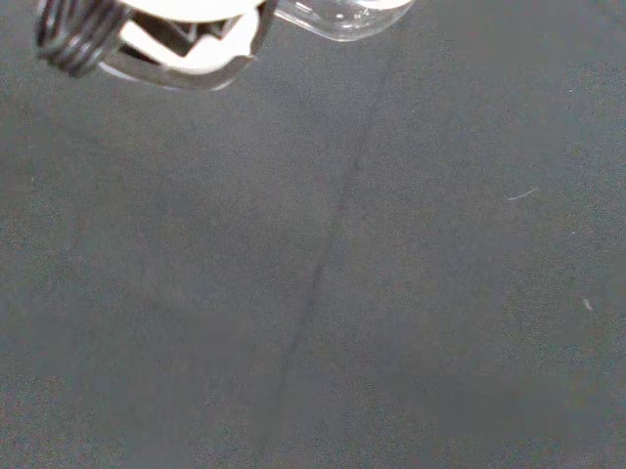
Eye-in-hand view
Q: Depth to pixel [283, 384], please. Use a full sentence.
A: The range from the camera to pixel [283, 384] is 0.31 m.
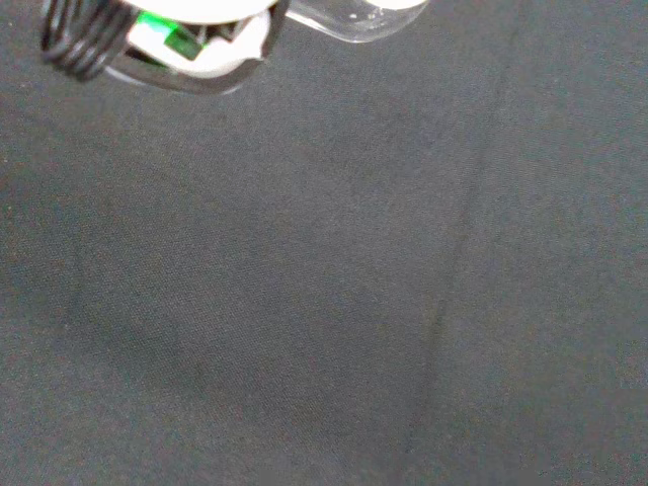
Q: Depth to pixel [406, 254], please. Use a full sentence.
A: The range from the camera to pixel [406, 254] is 0.24 m.
